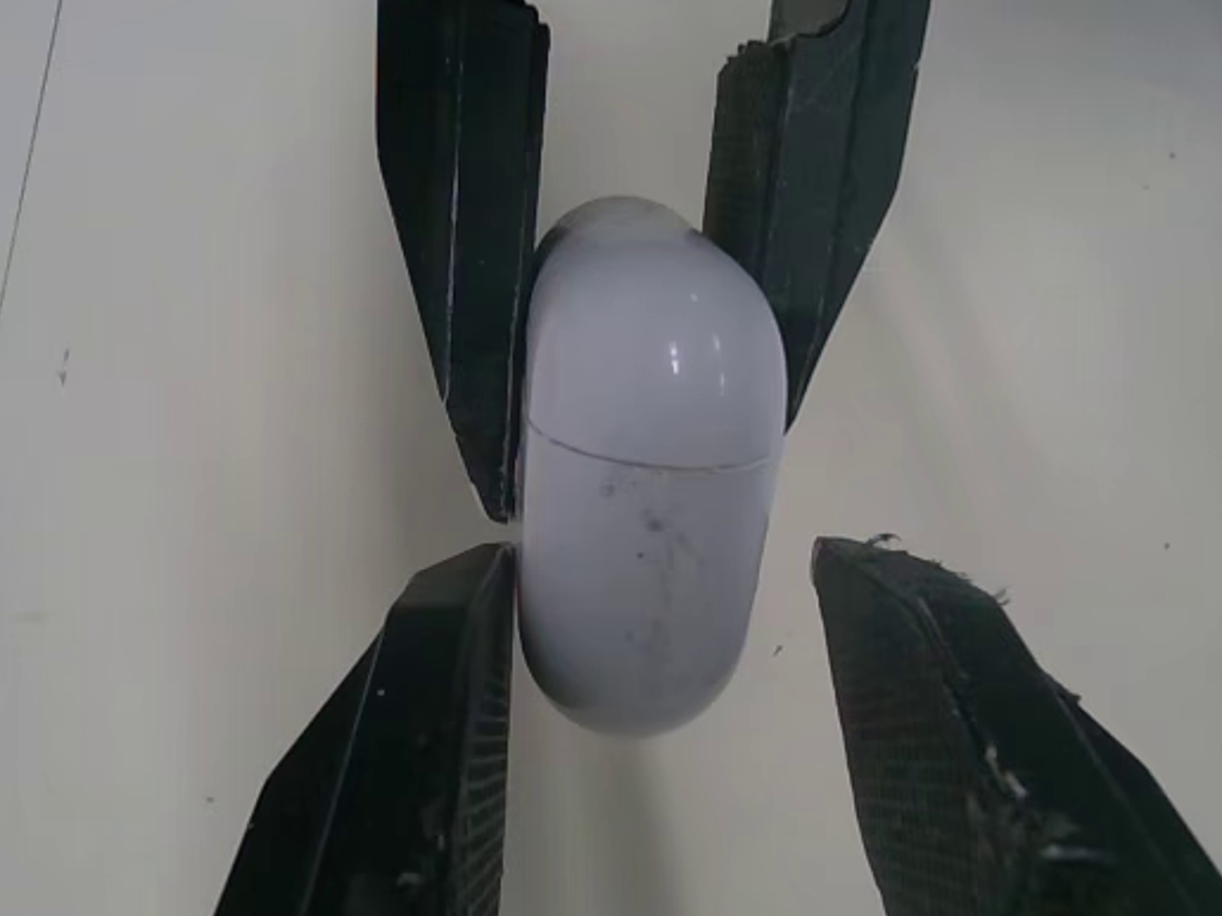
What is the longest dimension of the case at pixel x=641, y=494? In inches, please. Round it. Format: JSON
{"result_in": 2}
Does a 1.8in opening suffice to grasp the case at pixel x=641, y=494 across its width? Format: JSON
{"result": true}
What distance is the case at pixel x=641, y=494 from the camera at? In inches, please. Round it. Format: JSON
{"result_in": 3}
